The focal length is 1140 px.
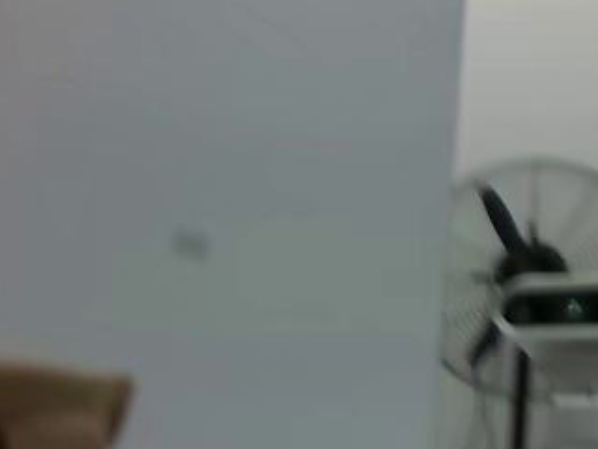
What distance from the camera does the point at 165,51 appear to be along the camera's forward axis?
0.97m

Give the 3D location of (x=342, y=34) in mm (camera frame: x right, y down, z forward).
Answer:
(35, -154, 937)

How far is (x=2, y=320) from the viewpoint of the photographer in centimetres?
98.0

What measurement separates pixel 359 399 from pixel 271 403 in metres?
0.07

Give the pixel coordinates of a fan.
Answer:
(531, 257)

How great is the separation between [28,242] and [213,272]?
0.538ft

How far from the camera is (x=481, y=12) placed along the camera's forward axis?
2.10m

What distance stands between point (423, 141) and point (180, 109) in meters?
0.20

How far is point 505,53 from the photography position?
2090mm

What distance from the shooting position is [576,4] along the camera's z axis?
81.51 inches

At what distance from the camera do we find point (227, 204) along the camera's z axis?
3.092 ft

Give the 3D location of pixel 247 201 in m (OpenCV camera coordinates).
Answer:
(-0.042, -0.019, 0.941)

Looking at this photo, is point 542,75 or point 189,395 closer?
point 189,395

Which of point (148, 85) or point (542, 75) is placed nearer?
point (148, 85)

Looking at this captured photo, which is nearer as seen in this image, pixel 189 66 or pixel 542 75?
pixel 189 66

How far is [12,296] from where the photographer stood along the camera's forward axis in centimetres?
96.7

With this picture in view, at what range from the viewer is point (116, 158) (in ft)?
3.13

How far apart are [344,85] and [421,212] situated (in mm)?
121
